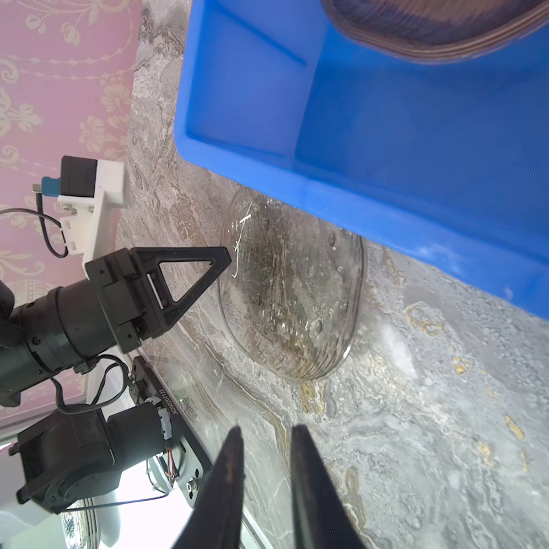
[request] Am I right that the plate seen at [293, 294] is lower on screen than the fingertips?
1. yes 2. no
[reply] 2
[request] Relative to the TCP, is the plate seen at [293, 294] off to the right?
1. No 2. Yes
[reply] 2
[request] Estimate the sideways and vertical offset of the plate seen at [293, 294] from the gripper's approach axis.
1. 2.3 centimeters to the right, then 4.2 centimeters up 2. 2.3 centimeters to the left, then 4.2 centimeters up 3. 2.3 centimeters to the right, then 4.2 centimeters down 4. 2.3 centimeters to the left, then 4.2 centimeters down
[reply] 3
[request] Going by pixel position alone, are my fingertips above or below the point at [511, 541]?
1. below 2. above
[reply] 2
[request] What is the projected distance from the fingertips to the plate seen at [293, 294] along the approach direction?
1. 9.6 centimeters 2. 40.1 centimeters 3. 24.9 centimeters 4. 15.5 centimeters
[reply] 4
